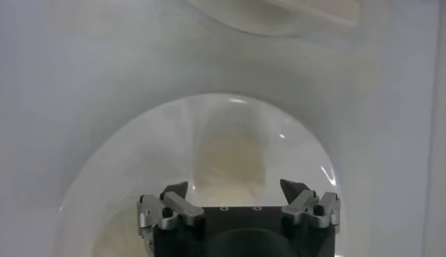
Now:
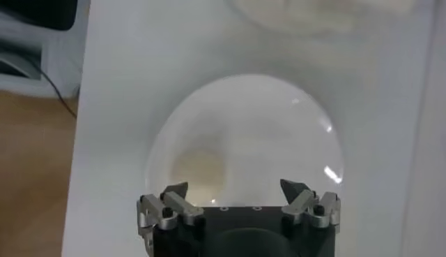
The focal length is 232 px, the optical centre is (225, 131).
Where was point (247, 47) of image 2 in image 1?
[206, 54]
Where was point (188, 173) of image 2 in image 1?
[128, 238]
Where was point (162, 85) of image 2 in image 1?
[82, 113]
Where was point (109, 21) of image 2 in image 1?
out of view
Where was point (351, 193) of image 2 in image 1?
[355, 235]
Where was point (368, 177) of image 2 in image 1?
[375, 211]
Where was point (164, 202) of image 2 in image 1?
on the gripper
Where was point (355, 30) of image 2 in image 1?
[348, 26]
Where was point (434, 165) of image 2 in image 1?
out of view
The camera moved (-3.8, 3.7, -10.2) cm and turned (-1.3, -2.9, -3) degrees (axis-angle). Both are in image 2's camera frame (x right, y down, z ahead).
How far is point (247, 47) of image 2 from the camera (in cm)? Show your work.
Same point in image 1: (206, 54)
Lens distortion: small
With the camera's turn undone = (206, 54) rotated by (1.3, 2.9, 3) degrees = (222, 48)
Parallax in x = 222 - 247 = -25 px
Pixels from centre = 222 - 225 = -3 px
Depth = (focal length * move right - pixels from centre * move ahead) / parallax = (232 * (-3.8) - (-3) * (-10.2)) / (-25) = (-881.6 - 30.6) / (-25) = -912.2 / (-25) = 36.5 cm
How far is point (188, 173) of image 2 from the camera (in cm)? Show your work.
Same point in image 1: (128, 238)
Lens distortion: small
With the camera's turn undone = (128, 238) rotated by (1.3, 2.9, 3) degrees = (137, 225)
Parallax in y = 225 - 173 = 52 px
Pixels from centre = 225 - 131 = 94 px
Depth = (focal length * move down - pixels from centre * move ahead) / parallax = (232 * 3.7 - 94 * (-10.2)) / 52 = (858.4 - (-958.8)) / 52 = 1817.2 / 52 = 34.9 cm
